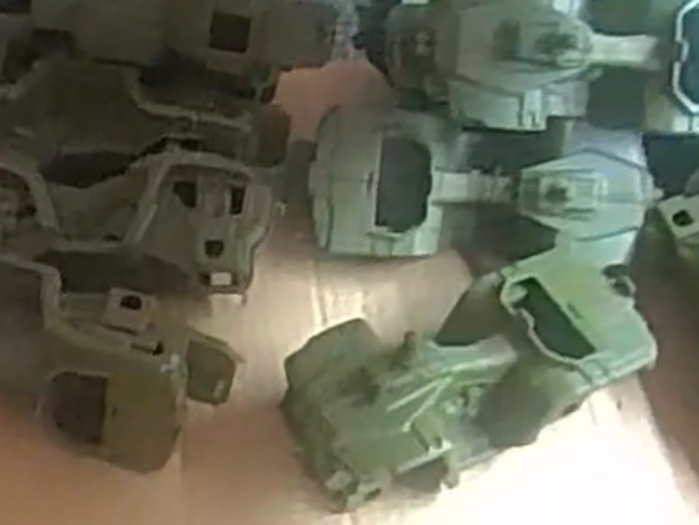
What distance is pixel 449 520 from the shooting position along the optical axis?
55.3 centimetres

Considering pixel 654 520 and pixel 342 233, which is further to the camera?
pixel 342 233

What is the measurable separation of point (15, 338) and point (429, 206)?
230 millimetres

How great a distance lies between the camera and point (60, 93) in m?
0.598

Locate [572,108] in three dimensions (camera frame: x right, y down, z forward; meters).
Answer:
(0.114, -0.080, 0.617)

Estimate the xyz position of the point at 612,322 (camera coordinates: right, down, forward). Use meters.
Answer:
(0.124, 0.028, 0.571)

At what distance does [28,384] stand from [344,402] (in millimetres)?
139

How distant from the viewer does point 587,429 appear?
1.949 feet

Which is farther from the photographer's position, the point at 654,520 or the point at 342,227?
the point at 342,227

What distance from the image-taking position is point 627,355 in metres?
0.562

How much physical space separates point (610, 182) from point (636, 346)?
95 millimetres

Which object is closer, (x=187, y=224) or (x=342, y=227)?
(x=187, y=224)

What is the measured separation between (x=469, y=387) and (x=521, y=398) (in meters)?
0.029

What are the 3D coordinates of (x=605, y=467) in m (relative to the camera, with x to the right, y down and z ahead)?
(0.122, 0.098, 0.581)

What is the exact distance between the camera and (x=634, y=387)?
606 mm

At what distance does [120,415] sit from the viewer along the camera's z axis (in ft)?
1.729

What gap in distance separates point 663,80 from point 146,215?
0.256 metres

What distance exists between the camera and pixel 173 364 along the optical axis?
500 millimetres

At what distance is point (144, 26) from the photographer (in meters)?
0.603

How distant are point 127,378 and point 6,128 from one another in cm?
17.3

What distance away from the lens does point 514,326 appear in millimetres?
561
